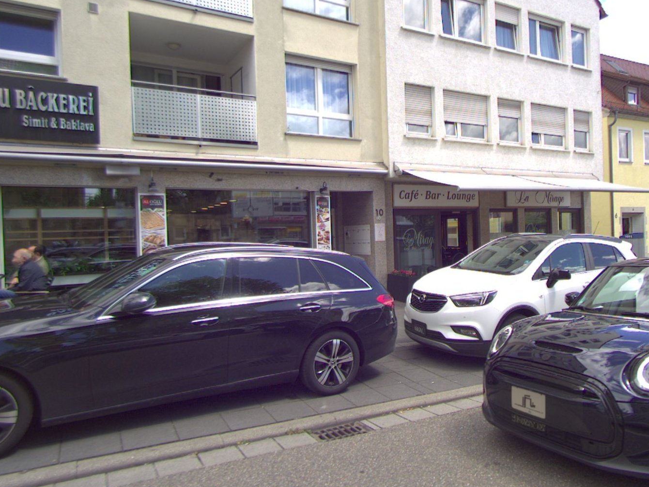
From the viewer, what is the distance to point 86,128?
8.96 metres

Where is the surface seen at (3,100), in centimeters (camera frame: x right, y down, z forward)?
(-530, -228, 834)

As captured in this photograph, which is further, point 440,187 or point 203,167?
point 440,187

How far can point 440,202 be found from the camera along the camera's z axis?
514 inches

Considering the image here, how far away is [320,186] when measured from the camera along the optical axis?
11090 mm

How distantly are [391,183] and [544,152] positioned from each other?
5.51 m

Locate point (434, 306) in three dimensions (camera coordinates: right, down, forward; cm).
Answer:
(138, 75, 584)

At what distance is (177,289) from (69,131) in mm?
4807

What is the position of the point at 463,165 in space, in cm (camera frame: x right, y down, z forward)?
(381, -205, 1279)

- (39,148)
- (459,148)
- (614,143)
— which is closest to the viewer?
(39,148)

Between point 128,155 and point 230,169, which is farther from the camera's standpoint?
point 230,169

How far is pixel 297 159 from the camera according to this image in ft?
35.4

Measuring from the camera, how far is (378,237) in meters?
11.9

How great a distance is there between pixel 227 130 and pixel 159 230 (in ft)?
8.01

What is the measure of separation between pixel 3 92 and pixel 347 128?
6909 millimetres

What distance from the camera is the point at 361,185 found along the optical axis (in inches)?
461

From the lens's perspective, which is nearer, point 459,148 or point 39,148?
point 39,148

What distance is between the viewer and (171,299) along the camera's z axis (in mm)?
5708

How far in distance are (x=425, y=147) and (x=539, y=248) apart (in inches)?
254

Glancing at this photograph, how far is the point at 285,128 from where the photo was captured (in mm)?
10942

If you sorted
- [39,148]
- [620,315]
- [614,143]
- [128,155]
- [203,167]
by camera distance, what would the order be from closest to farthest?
1. [620,315]
2. [39,148]
3. [128,155]
4. [203,167]
5. [614,143]

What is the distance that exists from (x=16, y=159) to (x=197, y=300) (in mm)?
5288

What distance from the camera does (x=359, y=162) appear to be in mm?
11665
